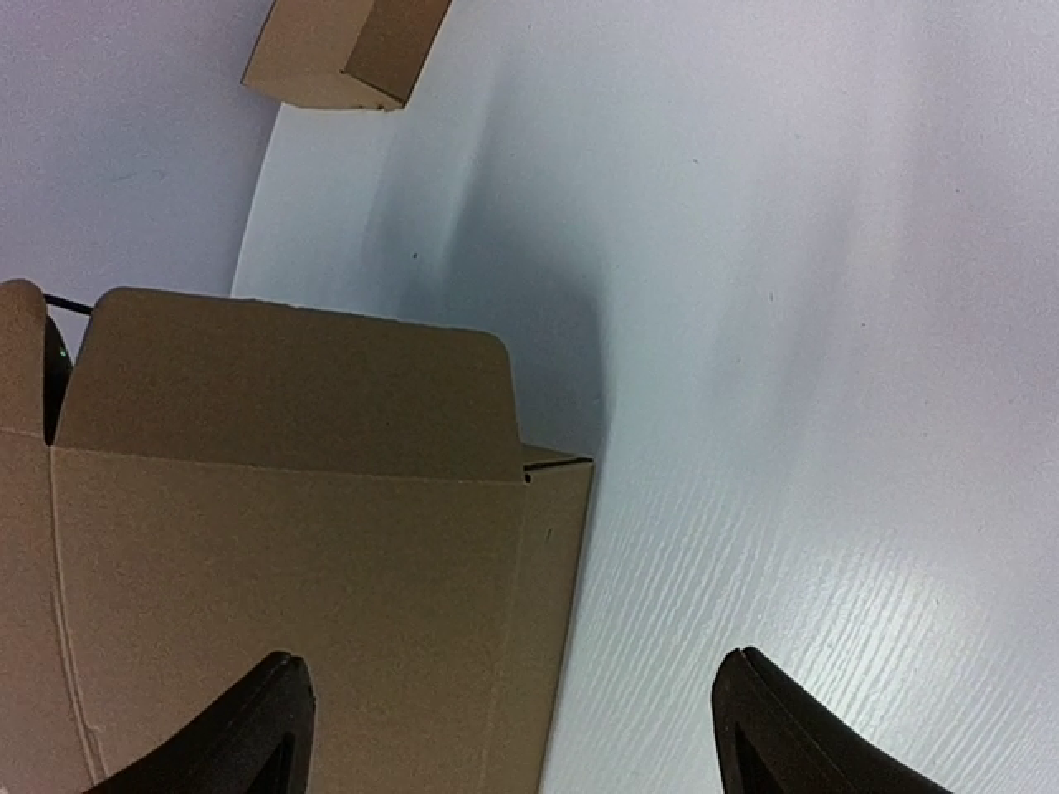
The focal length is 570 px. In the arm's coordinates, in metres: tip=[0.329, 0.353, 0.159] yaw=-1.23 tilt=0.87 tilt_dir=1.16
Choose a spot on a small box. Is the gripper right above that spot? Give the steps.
Small box: pixel (346, 48)
Going straight down, the gripper lands at: (769, 545)
Error right in the image ~ -0.240 m
Error up in the image ~ 0.331 m
Image right, in the arm's axes = (cos(yaw), sin(yaw)) = (cos(-1.23), sin(-1.23)) = (0.334, -0.942)
Image up, in the arm's axes = (-sin(yaw), cos(yaw)) = (0.942, 0.334)
Move = error right * image right + error up * image up = -0.240 * (0.334, -0.942) + 0.331 * (0.942, 0.334) = (0.232, 0.337) m
Goal = tip + move = (0.329, 0.353) + (0.232, 0.337) = (0.561, 0.690) m
Length of the move = sqrt(0.232**2 + 0.337**2) = 0.409 m
Lined up (within 0.02 m)? 0.409 >= 0.02, so no
